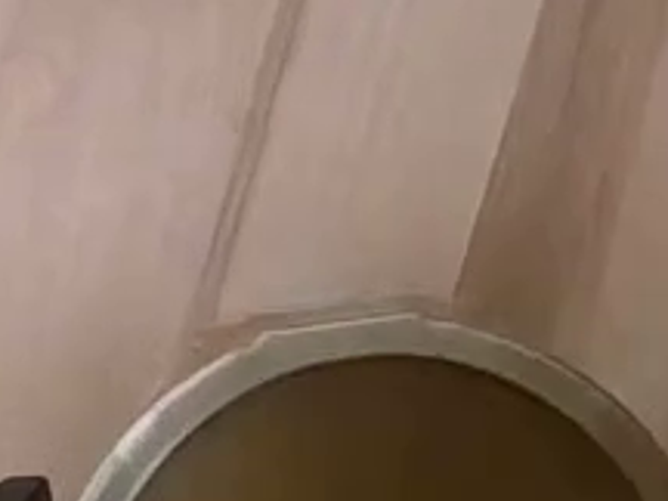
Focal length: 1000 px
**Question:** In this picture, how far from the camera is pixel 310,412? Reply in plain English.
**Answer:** Pixel 310,412 appears at a camera distance of 9.4 centimeters.

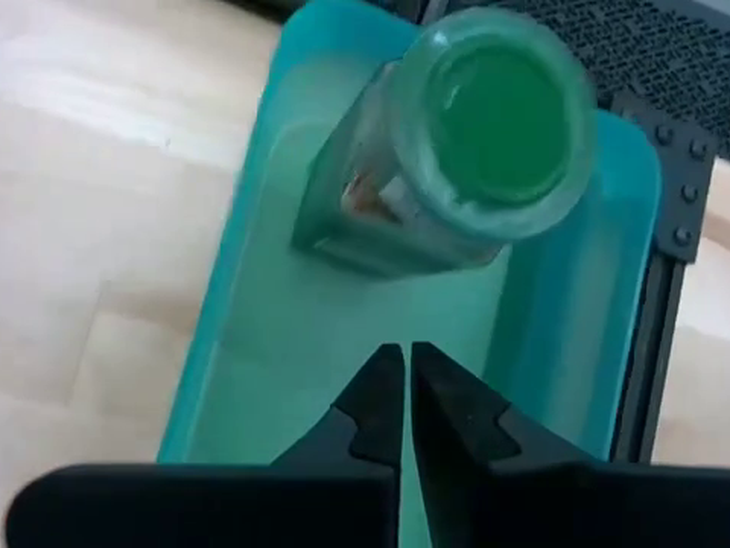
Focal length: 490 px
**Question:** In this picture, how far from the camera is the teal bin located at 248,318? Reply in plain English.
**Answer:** The teal bin located at 248,318 appears at a camera distance of 18.0 centimeters.

